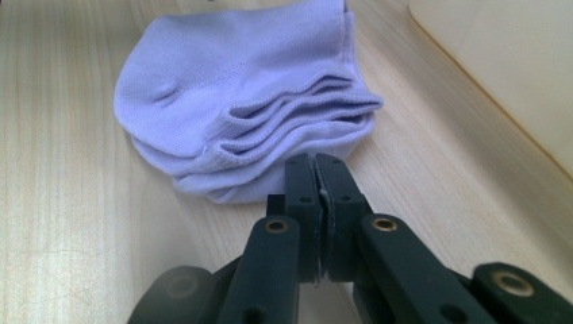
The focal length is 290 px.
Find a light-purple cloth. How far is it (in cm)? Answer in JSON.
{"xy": [293, 108], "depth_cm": 10.1}
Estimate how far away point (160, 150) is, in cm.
11.1
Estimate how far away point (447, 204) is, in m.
0.108
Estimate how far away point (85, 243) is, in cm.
11.1
